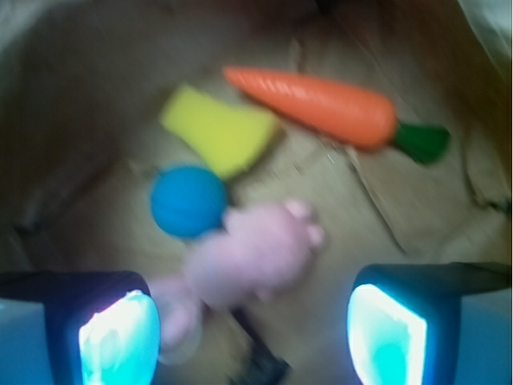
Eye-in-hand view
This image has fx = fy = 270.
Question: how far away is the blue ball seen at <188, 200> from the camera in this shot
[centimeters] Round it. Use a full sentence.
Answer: From where the picture was taken, the blue ball seen at <188, 200> is about 13 cm away.

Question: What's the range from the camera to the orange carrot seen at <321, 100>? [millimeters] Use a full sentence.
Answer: The orange carrot seen at <321, 100> appears at a camera distance of 137 mm.

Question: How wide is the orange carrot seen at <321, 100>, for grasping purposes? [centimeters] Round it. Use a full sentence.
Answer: Width-wise, the orange carrot seen at <321, 100> comes in at 3 cm.

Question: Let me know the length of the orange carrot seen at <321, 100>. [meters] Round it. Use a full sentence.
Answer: The true length of the orange carrot seen at <321, 100>, not its pixel size, is 0.13 m.

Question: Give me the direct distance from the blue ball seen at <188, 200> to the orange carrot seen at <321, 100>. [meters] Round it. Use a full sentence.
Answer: The 3D distance between the blue ball seen at <188, 200> and the orange carrot seen at <321, 100> comes to 0.09 m.

